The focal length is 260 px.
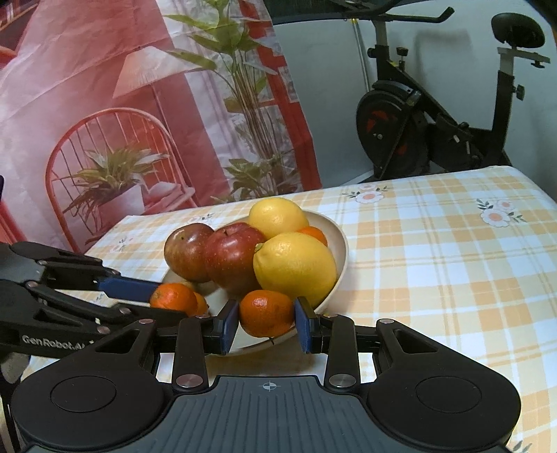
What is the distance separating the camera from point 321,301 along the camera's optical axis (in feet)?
0.591

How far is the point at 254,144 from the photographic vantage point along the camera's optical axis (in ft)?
2.750

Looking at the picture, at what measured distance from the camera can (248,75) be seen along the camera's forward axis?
738 mm

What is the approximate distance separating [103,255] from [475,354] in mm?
598

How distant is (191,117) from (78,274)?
680 mm

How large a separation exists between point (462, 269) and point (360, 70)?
1495 millimetres

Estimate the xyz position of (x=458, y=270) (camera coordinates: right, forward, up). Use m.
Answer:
(0.163, 0.177, -0.022)

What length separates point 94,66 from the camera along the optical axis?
0.468 meters

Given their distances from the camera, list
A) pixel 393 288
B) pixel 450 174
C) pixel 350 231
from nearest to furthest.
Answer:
pixel 393 288 → pixel 350 231 → pixel 450 174

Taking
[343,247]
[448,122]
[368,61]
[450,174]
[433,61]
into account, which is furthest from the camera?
[368,61]

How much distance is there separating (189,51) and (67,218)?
2.009 ft

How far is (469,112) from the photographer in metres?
0.803

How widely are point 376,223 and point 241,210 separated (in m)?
0.225

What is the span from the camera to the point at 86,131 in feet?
1.744

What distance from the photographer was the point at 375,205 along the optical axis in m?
0.303

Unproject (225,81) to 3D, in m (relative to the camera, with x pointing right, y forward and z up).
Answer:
(-0.133, 0.707, 0.520)

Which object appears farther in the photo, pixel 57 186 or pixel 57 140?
pixel 57 186

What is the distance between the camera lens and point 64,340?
88mm

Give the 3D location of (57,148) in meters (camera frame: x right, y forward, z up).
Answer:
(-0.570, 0.496, 0.257)

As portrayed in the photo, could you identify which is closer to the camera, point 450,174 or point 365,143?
point 450,174

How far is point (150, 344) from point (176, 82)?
783mm

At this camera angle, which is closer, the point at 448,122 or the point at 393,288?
the point at 393,288

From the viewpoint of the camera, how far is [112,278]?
0.565 ft
